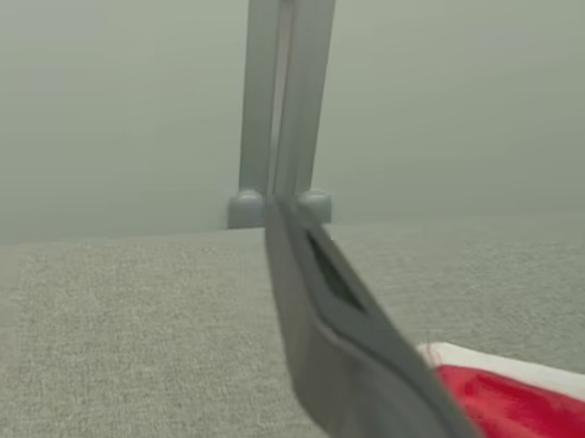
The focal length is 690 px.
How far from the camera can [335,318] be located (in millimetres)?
87

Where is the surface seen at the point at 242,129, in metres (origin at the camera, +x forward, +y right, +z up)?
(0.692, -0.049, 0.091)

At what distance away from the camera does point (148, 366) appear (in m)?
0.295

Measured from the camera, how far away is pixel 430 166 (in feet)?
2.512

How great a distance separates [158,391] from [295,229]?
7.89 inches

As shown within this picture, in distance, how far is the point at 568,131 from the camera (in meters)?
0.788

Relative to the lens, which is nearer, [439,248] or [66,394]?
[66,394]

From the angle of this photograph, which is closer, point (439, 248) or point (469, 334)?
point (469, 334)

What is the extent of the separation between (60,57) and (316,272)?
1.878ft

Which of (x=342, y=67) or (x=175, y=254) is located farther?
(x=342, y=67)

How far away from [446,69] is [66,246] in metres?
0.461

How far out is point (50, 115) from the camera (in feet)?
2.049

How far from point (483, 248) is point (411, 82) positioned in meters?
0.322

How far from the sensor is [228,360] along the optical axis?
0.995ft

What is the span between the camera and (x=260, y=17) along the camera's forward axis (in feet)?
2.107

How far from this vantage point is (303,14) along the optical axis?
25.54 inches

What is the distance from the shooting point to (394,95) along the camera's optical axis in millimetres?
714

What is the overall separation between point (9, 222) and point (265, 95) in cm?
29.2

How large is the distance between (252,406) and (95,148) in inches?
17.21

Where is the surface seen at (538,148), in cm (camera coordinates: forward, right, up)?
(78.9, 24.6, 7.5)

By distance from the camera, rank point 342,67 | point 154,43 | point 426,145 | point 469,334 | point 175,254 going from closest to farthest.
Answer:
point 469,334
point 175,254
point 154,43
point 342,67
point 426,145

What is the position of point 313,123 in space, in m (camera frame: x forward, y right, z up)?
(0.706, 0.020, 0.096)

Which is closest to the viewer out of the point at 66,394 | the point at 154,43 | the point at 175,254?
the point at 66,394
